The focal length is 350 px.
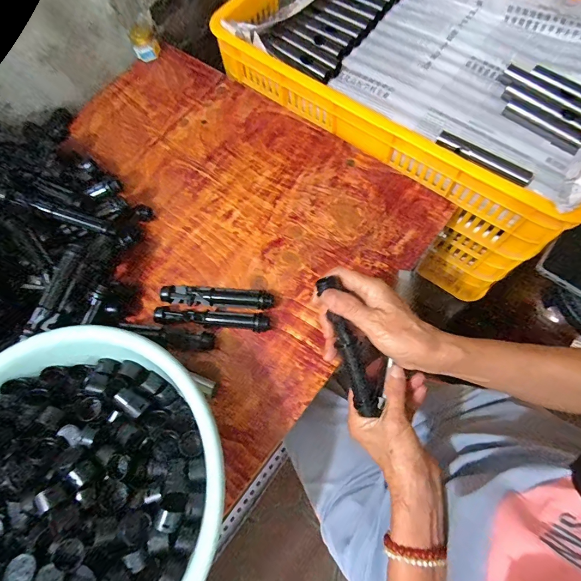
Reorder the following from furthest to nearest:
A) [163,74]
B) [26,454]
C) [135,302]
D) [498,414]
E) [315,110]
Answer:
1. [163,74]
2. [315,110]
3. [135,302]
4. [498,414]
5. [26,454]

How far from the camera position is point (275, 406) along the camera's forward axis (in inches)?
16.35

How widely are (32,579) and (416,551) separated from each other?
328mm

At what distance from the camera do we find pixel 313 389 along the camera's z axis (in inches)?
16.54

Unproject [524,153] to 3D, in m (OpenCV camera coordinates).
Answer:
(0.351, -0.206, 0.526)

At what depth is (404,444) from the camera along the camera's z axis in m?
0.314

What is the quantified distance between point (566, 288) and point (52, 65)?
853mm

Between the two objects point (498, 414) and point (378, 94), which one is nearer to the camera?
point (498, 414)

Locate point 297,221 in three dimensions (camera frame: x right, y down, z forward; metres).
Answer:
(0.010, -0.097, 0.495)

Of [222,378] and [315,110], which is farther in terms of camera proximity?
[315,110]

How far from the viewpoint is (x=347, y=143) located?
1.752ft

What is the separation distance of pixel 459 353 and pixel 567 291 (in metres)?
0.317

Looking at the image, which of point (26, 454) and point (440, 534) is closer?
point (440, 534)

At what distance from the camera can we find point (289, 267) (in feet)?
1.553

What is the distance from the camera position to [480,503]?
0.869ft

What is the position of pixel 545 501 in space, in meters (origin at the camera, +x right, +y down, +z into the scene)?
(0.174, 0.144, 0.240)

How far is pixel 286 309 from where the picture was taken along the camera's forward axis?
454 mm

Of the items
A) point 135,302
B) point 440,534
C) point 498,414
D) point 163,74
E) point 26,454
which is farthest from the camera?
point 163,74

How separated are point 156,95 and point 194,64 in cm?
9.3

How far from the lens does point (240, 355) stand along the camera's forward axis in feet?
1.441

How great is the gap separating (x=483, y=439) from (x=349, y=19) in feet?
2.307

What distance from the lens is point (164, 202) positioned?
52.5 centimetres

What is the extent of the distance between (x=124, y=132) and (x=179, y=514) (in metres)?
0.570
